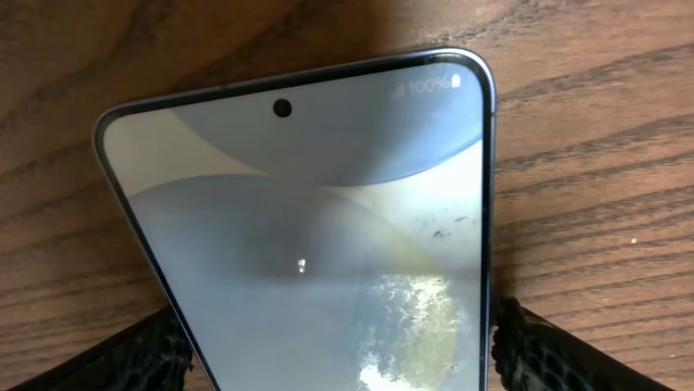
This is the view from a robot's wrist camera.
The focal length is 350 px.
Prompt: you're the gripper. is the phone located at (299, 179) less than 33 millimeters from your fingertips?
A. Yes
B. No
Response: B.

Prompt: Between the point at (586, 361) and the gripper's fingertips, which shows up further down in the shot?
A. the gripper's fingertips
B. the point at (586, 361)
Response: B.

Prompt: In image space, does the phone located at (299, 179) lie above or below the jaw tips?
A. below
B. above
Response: B.

